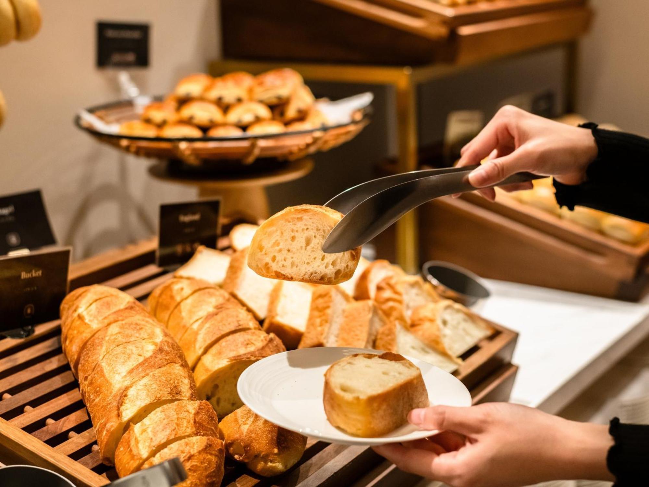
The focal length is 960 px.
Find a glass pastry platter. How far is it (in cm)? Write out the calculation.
Location: (230, 144)
Endpoints: (82, 129), (368, 121)
Apparent size = √((368 - 82)² + (129 - 121)²) = 286 px
Actual size ≈ 34.6 cm
Depth = focal length × actual size / apparent size = 960 × 34.6 / 286 = 116.1 cm
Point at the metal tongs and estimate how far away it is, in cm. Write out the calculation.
Location: (394, 202)
Endpoints: (322, 245), (536, 175)
Apparent size = √((536 - 322)² + (245 - 175)²) = 225 px
Actual size ≈ 18.9 cm
Depth = focal length × actual size / apparent size = 960 × 18.9 / 225 = 80.6 cm
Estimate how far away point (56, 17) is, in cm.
136.3
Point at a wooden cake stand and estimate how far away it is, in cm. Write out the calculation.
Location: (234, 183)
Endpoints: (148, 172), (309, 172)
Apparent size = 309 - 148 = 161 px
Actual size ≈ 20.9 cm
Depth = focal length × actual size / apparent size = 960 × 20.9 / 161 = 124.6 cm
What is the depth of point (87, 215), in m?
1.494
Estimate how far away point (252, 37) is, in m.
1.592
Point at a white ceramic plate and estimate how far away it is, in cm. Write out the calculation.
Location: (305, 385)
Endpoints: (237, 387), (470, 403)
Apparent size = √((470 - 237)² + (403 - 387)²) = 234 px
Actual size ≈ 19.3 cm
Depth = focal length × actual size / apparent size = 960 × 19.3 / 234 = 79.2 cm
